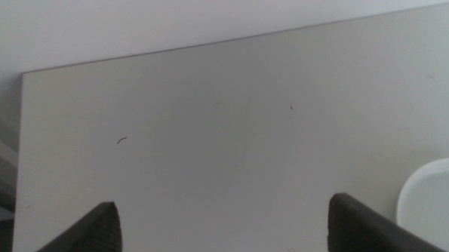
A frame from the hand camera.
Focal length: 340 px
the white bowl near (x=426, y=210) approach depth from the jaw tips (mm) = 264
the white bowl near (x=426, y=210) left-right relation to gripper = right
